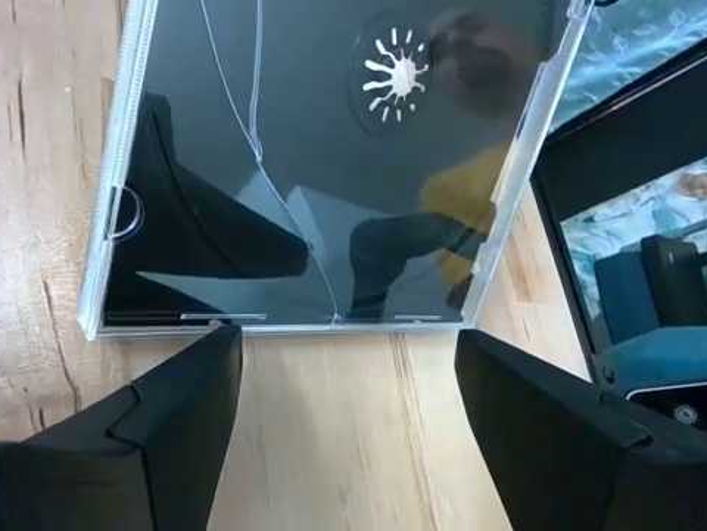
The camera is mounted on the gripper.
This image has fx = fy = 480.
Checking: how far is the surface at x=159, y=480 from my camera right now, in centimeters? Roughly is fine. Return JSON.
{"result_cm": 6}

Checking: how far is the surface at x=525, y=394 from my camera right now, in centimeters? Roughly is fine. Return JSON.
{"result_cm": 8}

Checking: how far is the surface at x=607, y=490 from my camera right now, in centimeters? Roughly is fine. Return JSON.
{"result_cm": 6}

Checking: how far is the surface at x=142, y=391 from my camera right now, in centimeters? Roughly is fine. Return JSON.
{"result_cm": 7}

Checking: how far is the surface at x=165, y=472 from my camera right now, in centimeters? Roughly is fine. Return JSON.
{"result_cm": 6}

Checking: how far is the surface at x=548, y=379 from my camera right now, in centimeters? Roughly is fine. Return JSON.
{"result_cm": 8}

Estimate the true distance between the surface at x=159, y=480 and the surface at x=607, y=490. Answer in centimeters. Roughly is fine. Return JSON.
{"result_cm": 6}

